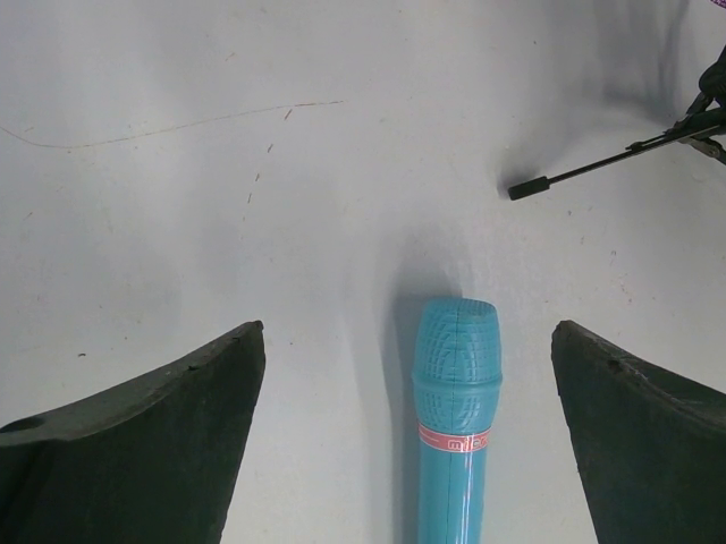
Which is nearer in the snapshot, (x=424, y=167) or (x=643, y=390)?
(x=643, y=390)

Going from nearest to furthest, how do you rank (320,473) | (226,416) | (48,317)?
(226,416)
(48,317)
(320,473)

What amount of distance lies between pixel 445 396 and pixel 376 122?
141 mm

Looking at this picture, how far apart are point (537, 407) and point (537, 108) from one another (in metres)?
0.171

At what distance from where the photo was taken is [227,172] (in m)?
0.246

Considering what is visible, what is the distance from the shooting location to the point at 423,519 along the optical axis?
24.9 centimetres

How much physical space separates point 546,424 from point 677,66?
8.93 inches

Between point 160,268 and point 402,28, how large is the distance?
170 millimetres

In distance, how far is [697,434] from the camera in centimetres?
6.9

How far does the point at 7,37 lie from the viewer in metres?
0.231

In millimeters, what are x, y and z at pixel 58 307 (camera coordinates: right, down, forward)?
(-141, 17, 241)

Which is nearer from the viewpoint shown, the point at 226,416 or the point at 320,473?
the point at 226,416

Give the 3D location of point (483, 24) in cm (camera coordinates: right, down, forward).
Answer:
(6.5, -13.3, 25.5)

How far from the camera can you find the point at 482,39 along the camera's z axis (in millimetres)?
256

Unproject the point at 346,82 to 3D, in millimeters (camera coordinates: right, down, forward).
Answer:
(-8, -96, 249)

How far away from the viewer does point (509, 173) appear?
263mm

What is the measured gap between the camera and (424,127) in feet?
0.838

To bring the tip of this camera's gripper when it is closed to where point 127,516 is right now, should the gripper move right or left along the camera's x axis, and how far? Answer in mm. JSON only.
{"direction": "left", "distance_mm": 52}

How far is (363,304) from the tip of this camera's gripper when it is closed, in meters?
0.111

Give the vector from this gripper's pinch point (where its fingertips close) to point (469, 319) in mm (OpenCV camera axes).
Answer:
(36, 3, 75)

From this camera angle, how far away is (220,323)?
25.0 centimetres

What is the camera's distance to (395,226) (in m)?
0.257

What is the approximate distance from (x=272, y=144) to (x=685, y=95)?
242mm

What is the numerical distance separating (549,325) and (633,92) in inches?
5.70

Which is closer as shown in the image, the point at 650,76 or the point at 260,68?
the point at 260,68

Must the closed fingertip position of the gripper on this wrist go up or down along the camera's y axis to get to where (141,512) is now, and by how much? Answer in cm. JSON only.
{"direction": "down", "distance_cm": 2.2}

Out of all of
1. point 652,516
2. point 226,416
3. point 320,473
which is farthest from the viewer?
point 320,473
